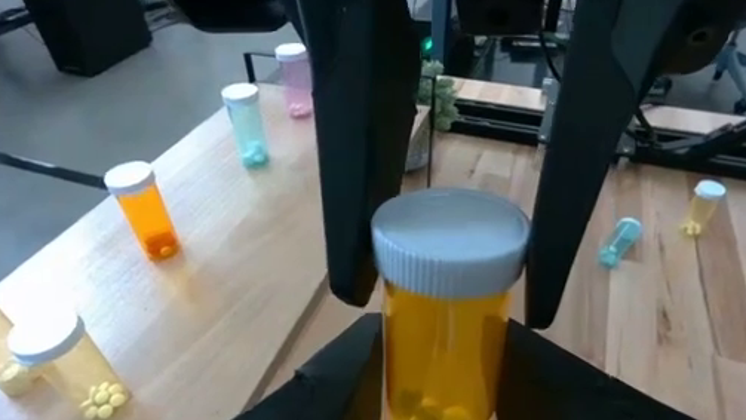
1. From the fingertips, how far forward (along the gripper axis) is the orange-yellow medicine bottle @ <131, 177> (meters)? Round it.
0.18 m
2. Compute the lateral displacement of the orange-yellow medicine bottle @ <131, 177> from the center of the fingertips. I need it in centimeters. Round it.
17 cm left
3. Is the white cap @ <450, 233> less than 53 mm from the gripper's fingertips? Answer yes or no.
Yes
